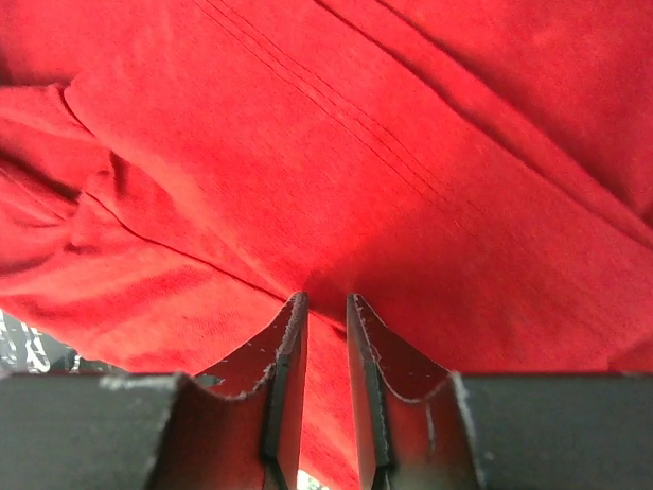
In the real scene, the spot at (479, 241) and the spot at (129, 329) are separated by 19 cm, point to point.
Depth comparison of the spot at (480, 264) and the spot at (129, 329): the farther is the spot at (129, 329).
Of the spot at (479, 241) and the spot at (222, 208), the one in front from the camera's view is the spot at (479, 241).
